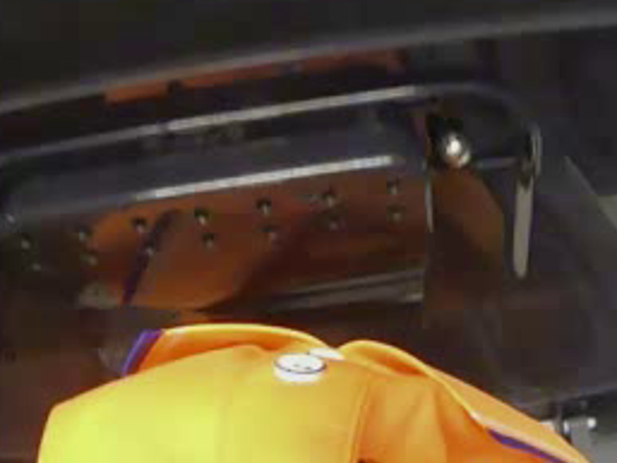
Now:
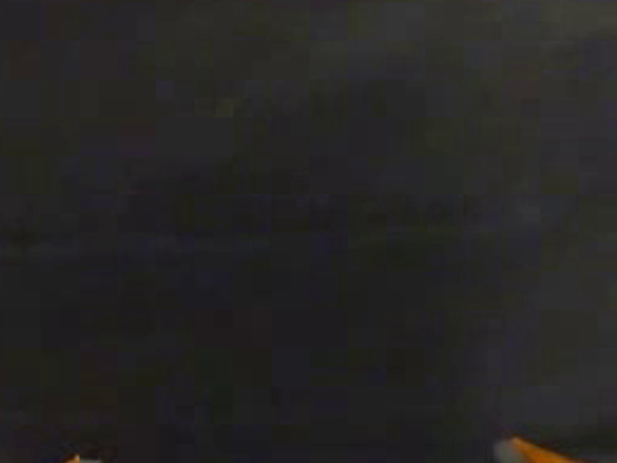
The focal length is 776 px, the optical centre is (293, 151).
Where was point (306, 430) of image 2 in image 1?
hidden
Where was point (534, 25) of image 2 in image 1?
out of view
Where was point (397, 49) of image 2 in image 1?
out of view
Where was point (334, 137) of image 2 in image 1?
[310, 7]
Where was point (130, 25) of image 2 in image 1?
out of view
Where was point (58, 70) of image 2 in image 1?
out of view
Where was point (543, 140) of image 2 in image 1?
out of view
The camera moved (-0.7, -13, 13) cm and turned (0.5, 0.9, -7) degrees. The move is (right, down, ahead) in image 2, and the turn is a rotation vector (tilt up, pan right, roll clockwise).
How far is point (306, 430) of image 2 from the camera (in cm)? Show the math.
Same point in image 1: hidden, so can't triangulate
Depth ≈ 80.1 cm
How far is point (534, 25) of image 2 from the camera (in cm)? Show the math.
Same point in image 1: out of view, so can't triangulate
Depth ≈ 50.8 cm
